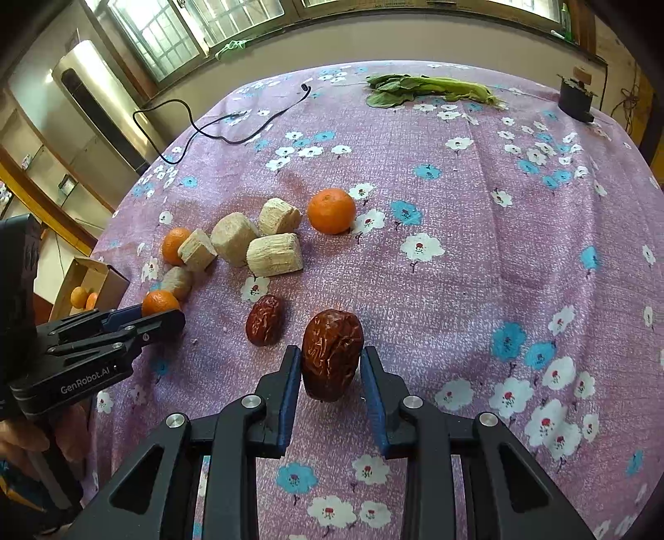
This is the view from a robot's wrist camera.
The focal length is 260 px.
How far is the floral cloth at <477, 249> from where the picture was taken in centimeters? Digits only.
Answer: 14
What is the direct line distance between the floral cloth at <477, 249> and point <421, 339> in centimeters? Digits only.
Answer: 7
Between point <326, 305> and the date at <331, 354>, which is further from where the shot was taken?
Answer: point <326, 305>
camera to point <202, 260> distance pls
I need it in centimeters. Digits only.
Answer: 19
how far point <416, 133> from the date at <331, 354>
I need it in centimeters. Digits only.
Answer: 23
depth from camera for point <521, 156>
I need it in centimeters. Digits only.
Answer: 17
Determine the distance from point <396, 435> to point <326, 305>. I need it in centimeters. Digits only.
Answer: 10
